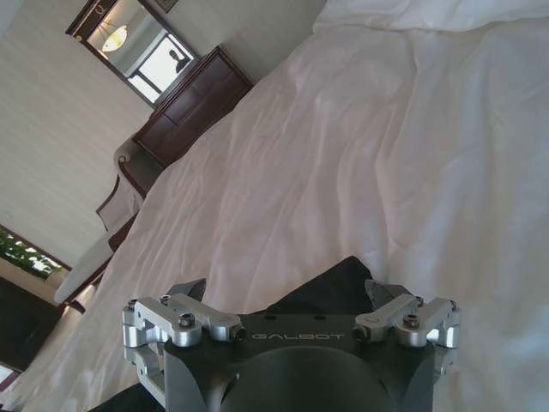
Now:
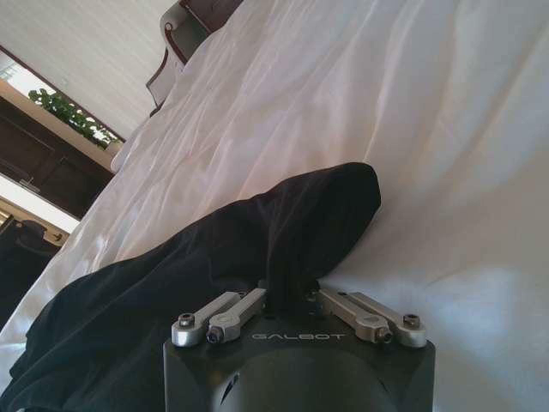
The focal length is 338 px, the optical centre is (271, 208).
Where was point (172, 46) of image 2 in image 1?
[126, 176]
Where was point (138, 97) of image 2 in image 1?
[86, 223]
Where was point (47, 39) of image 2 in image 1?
out of view
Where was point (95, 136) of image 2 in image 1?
[35, 266]
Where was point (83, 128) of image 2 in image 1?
[21, 260]
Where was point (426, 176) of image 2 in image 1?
[388, 274]
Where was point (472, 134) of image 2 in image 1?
[408, 245]
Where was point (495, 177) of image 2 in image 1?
[427, 270]
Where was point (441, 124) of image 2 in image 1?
[388, 239]
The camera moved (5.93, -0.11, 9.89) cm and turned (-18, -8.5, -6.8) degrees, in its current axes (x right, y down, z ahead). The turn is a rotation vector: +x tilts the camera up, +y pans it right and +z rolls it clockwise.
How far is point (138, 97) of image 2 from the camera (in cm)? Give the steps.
In image 1: (86, 223)
Lens distortion: small
Without the rotation = (86, 223) rotated by (18, 8.5, 6.8) degrees = (146, 98)
Disparity in x = 146 - 138 = 8 px, too small to triangulate
Estimated depth ~ 398.5 cm
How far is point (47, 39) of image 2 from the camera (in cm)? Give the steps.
In image 1: out of view, so can't triangulate
Estimated depth ~ 359.1 cm
